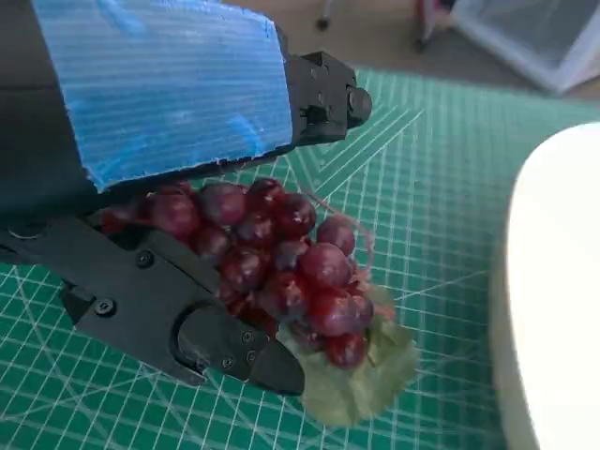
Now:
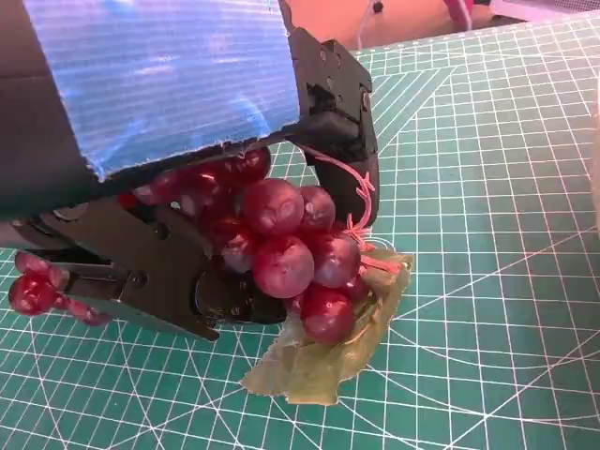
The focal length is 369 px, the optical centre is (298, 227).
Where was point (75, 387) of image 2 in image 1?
[68, 336]
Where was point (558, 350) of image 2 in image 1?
[451, 352]
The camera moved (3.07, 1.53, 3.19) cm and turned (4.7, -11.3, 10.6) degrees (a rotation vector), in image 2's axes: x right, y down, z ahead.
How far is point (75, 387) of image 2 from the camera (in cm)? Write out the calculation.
In image 1: (68, 336)
Lens distortion: small
Without the rotation = (68, 336) rotated by (-4.7, 11.3, -10.6) degrees = (178, 390)
Parallax in x = 178 − 75 = 103 px
Pixels from centre = 178 − 298 = -120 px
Depth = (focal length × move right − pixels from centre × move ahead) ÷ parallax = (369 × 3.07 − (-120) × 3.19) ÷ 103 = (1132.83 − (-382.8)) ÷ 103 = 1515.63 ÷ 103 = 14.7 cm
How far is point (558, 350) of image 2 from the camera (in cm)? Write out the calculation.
In image 1: (451, 352)
Lens distortion: small
Without the rotation = (451, 352) rotated by (-4.7, 11.3, -10.6) degrees = (580, 361)
Parallax in x = 580 − 558 = 22 px
Pixels from centre = 580 − 298 = 282 px
Depth = (focal length × move right − pixels from centre × move ahead) ÷ parallax = (369 × 3.07 − 282 × 3.19) ÷ 22 = (1132.83 − 899.58) ÷ 22 = 233.25 ÷ 22 = 10.6 cm
